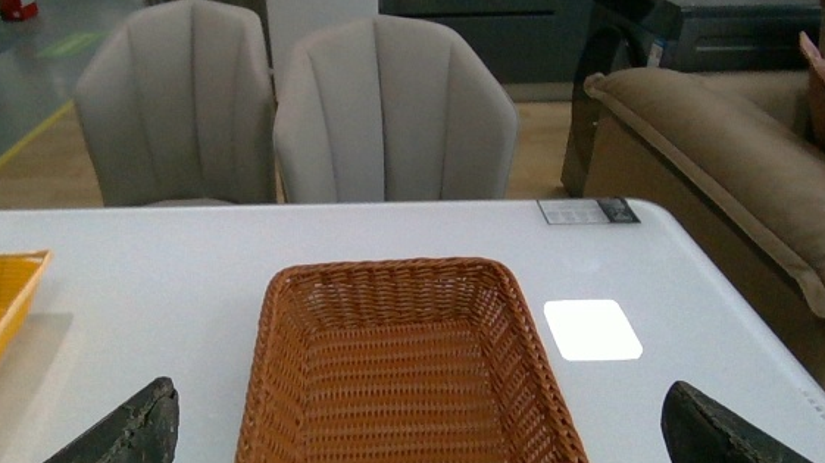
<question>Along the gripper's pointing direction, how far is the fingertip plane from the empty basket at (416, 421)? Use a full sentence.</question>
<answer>The along-axis distance from the fingertips to the empty basket at (416, 421) works out to 29.9 centimetres.</answer>
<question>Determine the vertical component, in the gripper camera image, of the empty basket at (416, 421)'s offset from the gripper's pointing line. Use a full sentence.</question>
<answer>To bring the jaws onto the empty basket at (416, 421) vertically in the wrist view, the gripper should travel 30.4 centimetres down.</answer>
